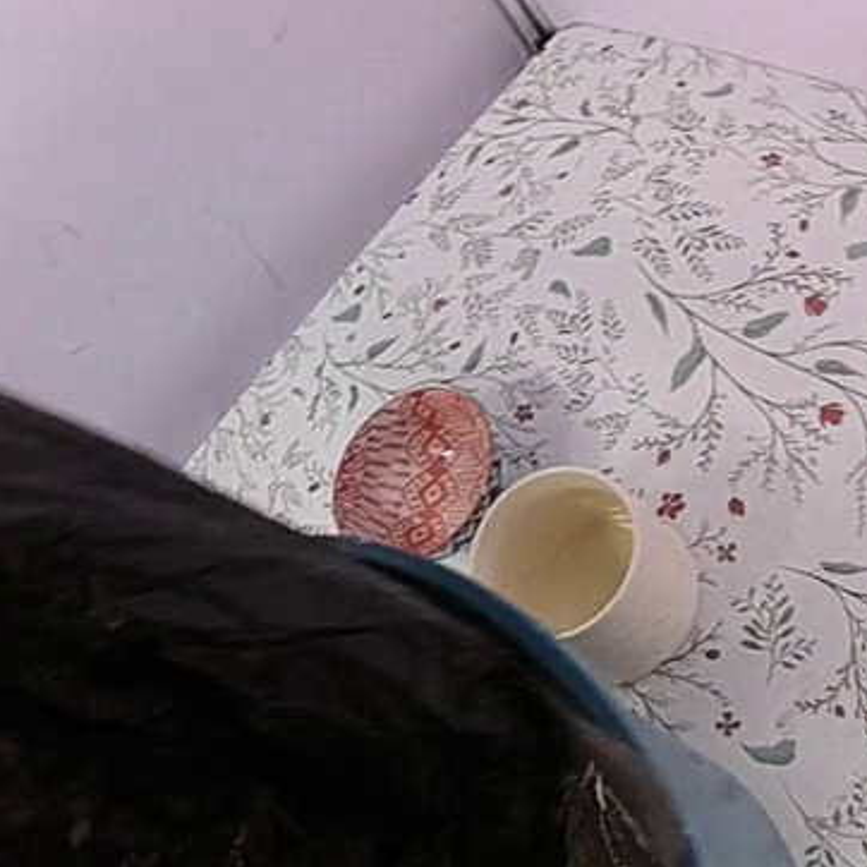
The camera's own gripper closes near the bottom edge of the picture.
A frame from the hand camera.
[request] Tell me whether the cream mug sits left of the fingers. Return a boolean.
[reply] False
